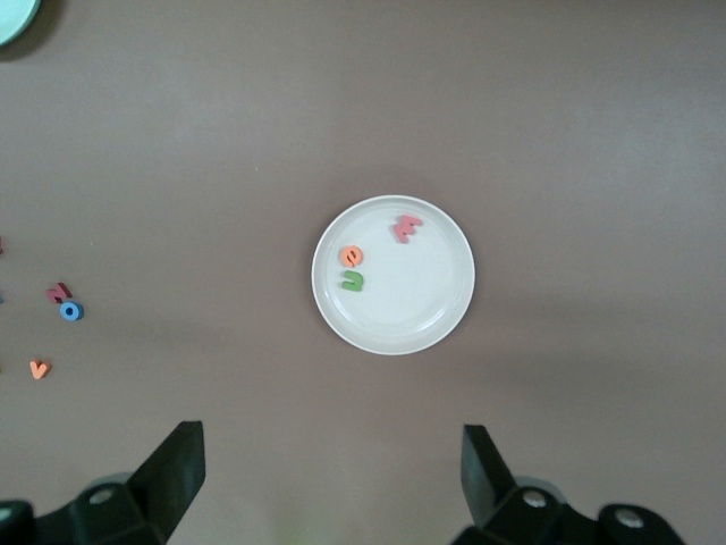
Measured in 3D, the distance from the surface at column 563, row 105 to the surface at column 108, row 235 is 0.585 metres.
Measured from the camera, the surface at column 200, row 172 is 0.542 metres away.
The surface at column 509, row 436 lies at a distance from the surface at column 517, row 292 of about 0.202 metres.
